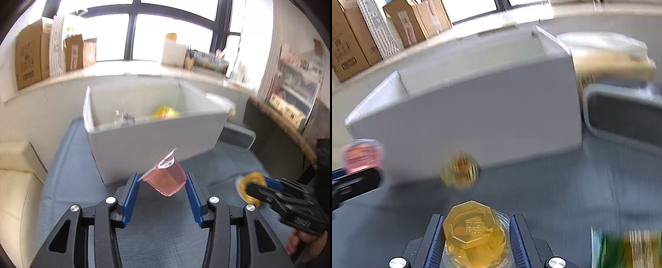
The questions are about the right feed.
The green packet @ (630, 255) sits 12.1 centimeters from the camera.
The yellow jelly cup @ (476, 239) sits 11.0 centimeters from the camera.
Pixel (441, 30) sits 85.5 centimeters from the camera.
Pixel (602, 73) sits 27.4 centimeters from the camera.
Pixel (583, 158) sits 25.3 centimeters from the camera.
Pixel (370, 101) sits 31.5 centimeters from the camera.
